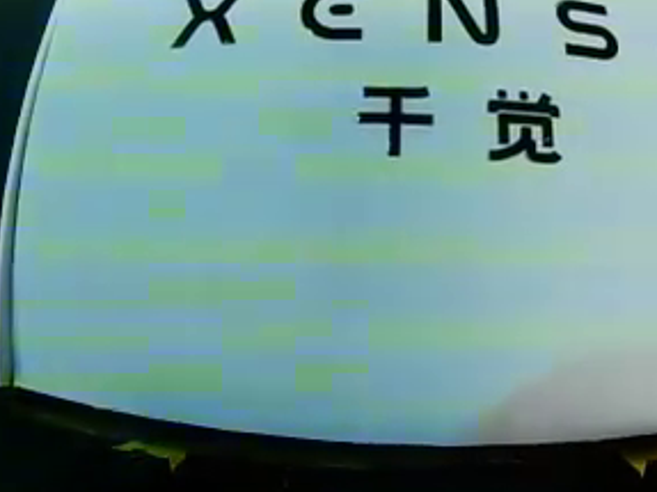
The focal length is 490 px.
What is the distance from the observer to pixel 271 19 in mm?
94

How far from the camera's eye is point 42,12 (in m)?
0.152

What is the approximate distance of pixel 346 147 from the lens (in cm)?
8.8

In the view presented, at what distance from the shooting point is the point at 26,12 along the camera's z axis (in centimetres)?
15.4

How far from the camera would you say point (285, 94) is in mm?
91

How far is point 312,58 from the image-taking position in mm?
91

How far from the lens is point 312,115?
0.090 meters
